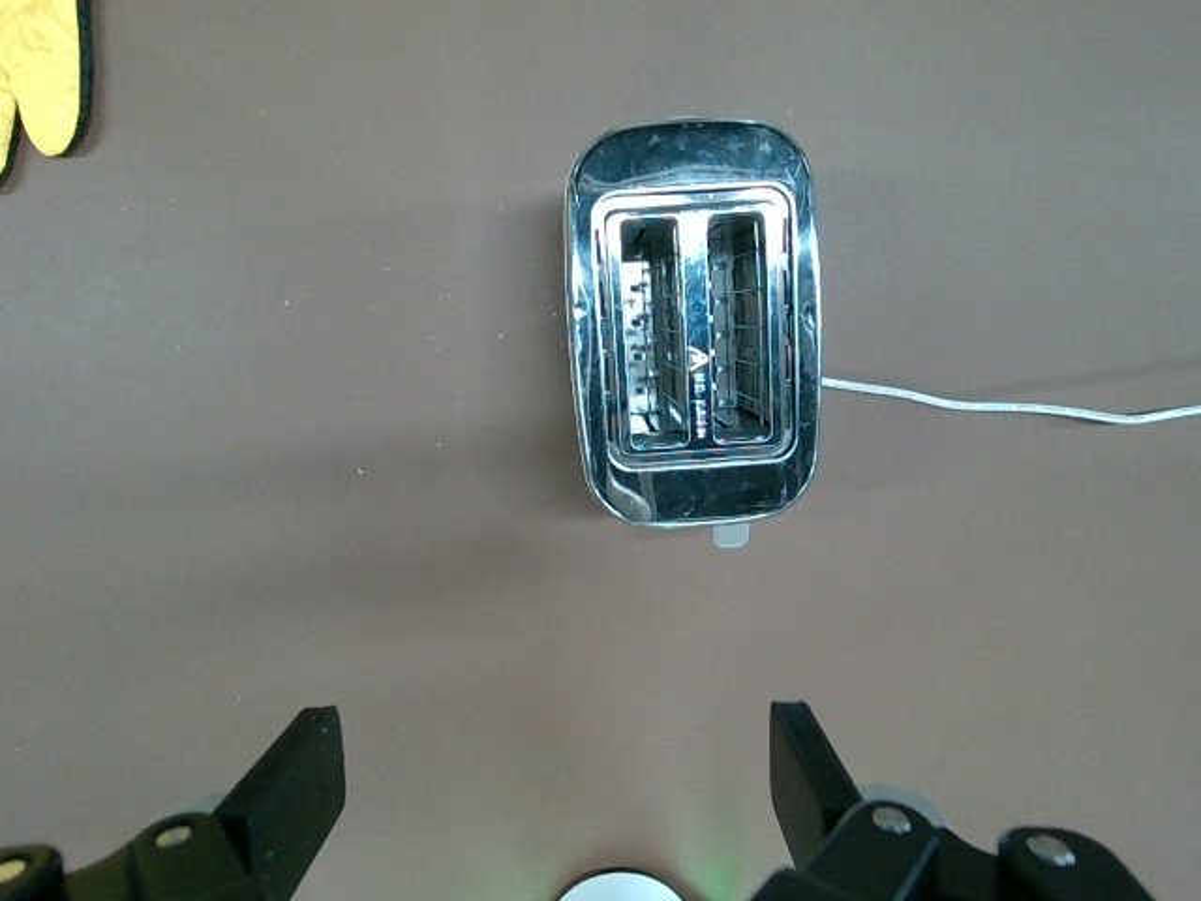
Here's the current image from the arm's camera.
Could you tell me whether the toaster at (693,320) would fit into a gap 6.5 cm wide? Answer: No.
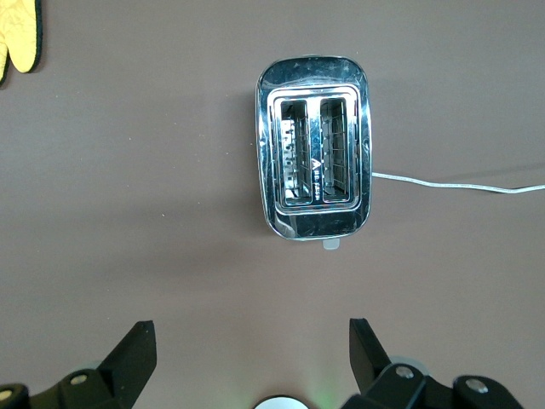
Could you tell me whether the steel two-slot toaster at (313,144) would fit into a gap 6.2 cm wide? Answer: No.
